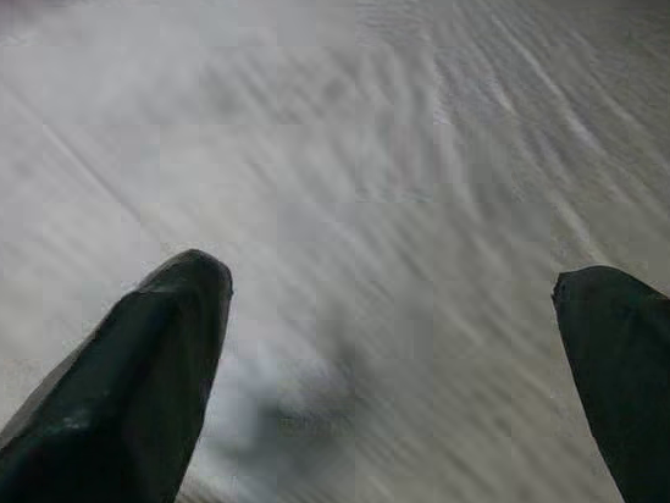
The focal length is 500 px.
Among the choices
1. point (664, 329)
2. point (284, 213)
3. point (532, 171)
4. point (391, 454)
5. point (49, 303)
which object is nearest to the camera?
point (664, 329)

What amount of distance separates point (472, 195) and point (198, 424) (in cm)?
32.8

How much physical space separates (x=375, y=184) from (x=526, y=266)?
126 millimetres

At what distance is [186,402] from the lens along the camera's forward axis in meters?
0.077

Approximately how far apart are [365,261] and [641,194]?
0.267 m

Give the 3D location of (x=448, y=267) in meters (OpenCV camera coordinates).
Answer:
(0.071, 0.011, 0.307)

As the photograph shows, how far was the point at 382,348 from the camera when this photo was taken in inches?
9.92

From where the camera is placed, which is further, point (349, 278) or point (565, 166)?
point (565, 166)

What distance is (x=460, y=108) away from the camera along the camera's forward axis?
0.513 metres

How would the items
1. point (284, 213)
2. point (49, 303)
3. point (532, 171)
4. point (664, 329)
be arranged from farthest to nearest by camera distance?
point (532, 171), point (284, 213), point (49, 303), point (664, 329)

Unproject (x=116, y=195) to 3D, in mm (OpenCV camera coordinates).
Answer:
(-147, -37, 341)

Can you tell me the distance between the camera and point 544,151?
45.4cm

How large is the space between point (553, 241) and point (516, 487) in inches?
7.50

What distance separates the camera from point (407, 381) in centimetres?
23.9

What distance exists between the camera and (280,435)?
0.681 ft

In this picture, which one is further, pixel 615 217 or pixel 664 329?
pixel 615 217

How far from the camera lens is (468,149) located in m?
0.439

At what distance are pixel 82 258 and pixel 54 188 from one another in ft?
0.269

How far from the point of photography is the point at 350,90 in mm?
518

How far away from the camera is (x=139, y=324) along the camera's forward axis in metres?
0.070

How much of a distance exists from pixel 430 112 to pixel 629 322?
1.469ft

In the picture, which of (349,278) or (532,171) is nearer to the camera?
(349,278)

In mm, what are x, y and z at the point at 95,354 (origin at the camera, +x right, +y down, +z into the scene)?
(-31, 13, 64)
